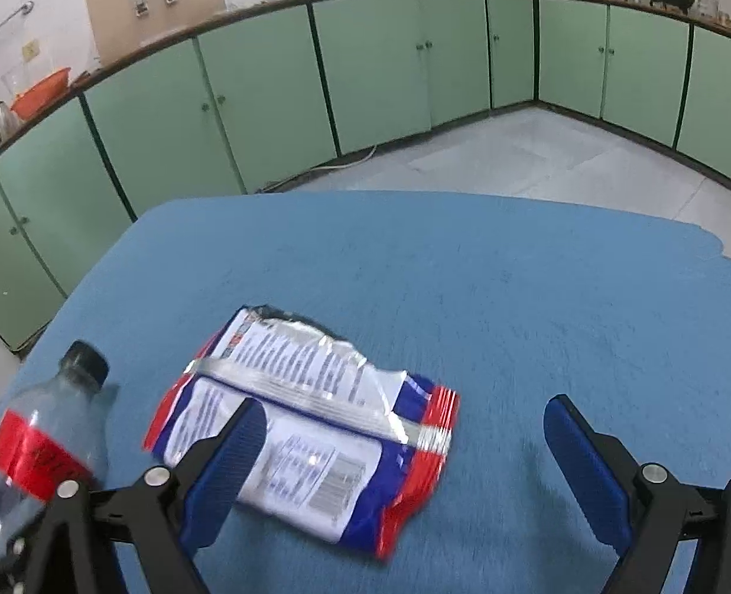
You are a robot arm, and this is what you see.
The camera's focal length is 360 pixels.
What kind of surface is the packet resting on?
It is resting on a flat blue tabletop.
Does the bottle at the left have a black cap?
Yes, the bottle has a black cap.
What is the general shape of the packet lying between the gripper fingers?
Roughly rectangular and flat
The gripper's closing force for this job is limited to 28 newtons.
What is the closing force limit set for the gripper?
28 newtons
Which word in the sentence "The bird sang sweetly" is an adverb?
The adverb is "sweetly", because it describes how the bird sang.
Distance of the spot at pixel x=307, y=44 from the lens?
109.4 cm
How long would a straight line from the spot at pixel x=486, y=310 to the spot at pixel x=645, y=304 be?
8.6 cm
